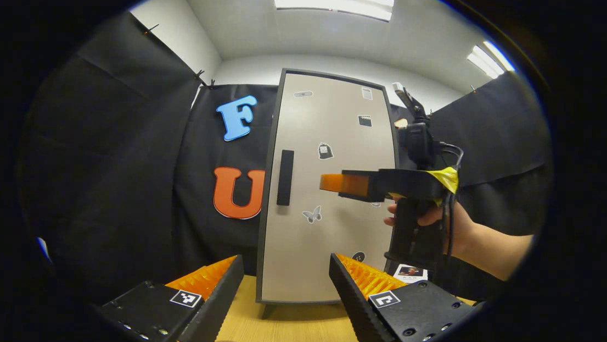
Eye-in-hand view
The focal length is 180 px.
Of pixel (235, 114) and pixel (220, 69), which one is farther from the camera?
pixel (220, 69)

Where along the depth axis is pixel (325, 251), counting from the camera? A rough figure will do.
40 cm

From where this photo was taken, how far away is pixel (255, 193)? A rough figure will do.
84 cm

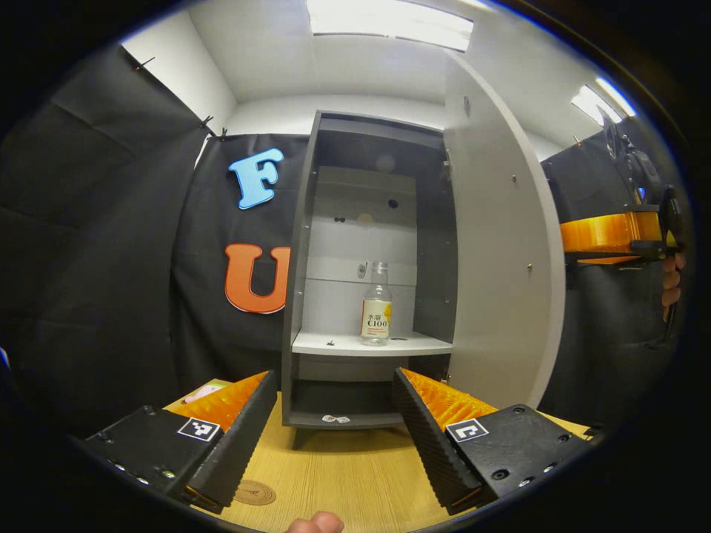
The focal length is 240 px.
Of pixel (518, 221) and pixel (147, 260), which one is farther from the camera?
pixel (147, 260)

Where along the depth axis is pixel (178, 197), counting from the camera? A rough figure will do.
74 cm

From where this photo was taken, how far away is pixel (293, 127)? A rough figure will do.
135 cm

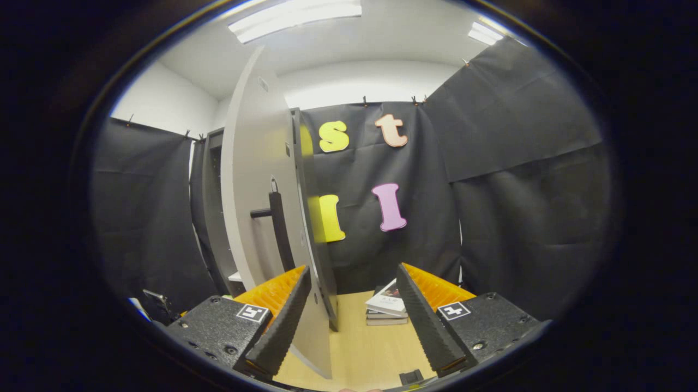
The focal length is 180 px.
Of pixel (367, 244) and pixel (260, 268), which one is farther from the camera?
pixel (367, 244)

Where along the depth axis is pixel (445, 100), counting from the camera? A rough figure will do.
70 cm

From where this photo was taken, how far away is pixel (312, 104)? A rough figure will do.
102 cm

